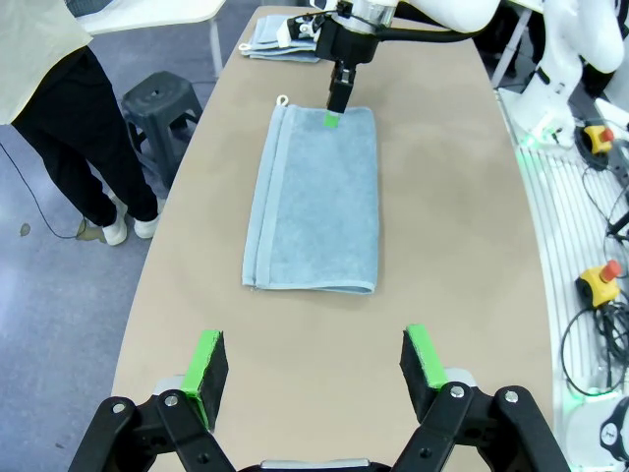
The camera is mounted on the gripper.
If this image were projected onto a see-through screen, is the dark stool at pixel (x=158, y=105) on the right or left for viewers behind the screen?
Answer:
Right
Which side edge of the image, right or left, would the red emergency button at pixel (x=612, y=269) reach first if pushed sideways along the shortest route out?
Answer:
Right
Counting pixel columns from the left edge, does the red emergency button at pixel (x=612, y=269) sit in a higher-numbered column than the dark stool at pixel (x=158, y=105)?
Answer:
Yes
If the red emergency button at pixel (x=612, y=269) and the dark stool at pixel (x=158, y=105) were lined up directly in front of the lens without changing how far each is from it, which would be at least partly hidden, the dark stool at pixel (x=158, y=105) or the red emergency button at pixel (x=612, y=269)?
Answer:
The dark stool
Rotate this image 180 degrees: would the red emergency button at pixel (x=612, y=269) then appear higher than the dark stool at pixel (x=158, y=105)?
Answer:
Yes
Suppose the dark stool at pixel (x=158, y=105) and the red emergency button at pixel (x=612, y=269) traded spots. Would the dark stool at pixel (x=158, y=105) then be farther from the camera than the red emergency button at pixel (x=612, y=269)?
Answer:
No
